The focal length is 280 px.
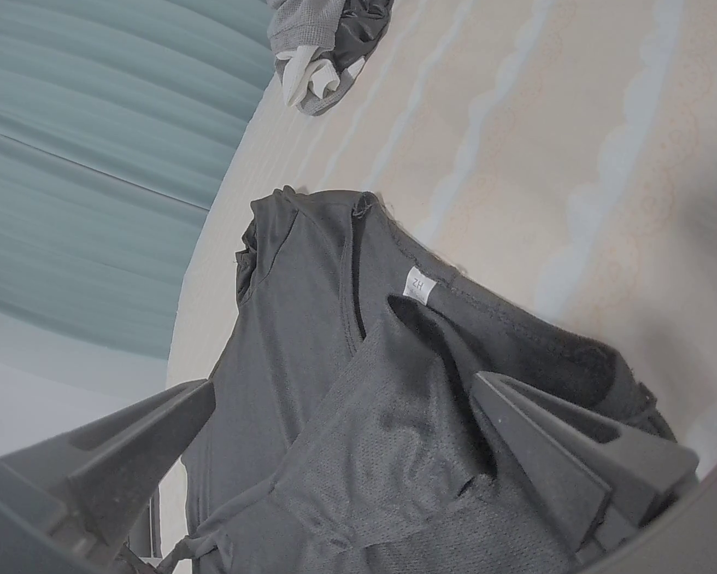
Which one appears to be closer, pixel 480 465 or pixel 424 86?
pixel 480 465

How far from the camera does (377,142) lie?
8.39 inches

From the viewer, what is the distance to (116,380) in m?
1.87

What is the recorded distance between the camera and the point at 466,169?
14.0 centimetres

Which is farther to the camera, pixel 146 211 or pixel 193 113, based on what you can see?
pixel 146 211

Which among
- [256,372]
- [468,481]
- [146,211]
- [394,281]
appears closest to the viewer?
[468,481]

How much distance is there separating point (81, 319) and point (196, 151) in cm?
172.2

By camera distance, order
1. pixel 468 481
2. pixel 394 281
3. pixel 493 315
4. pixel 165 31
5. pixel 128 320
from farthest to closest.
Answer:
1. pixel 128 320
2. pixel 165 31
3. pixel 394 281
4. pixel 493 315
5. pixel 468 481

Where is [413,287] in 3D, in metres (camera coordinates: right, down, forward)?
(0.029, 0.001, 0.152)

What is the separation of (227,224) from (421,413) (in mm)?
706

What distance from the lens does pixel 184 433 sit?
2.93 inches

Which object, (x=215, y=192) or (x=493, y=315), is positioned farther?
(x=215, y=192)

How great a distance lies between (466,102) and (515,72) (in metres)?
0.04

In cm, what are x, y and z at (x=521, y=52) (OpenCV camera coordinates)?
(9.7, -12.8, 11.4)

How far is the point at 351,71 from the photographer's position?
27.2 centimetres

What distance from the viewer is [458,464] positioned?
3.82 inches

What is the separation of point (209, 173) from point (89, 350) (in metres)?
1.90

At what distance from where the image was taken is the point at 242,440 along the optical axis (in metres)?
0.28

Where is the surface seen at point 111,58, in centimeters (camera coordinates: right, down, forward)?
(-120.1, -106.0, 77.8)

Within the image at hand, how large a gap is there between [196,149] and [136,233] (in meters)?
0.70

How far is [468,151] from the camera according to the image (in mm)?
140

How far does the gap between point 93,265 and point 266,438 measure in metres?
2.13

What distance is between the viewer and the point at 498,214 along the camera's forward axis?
12.3 cm
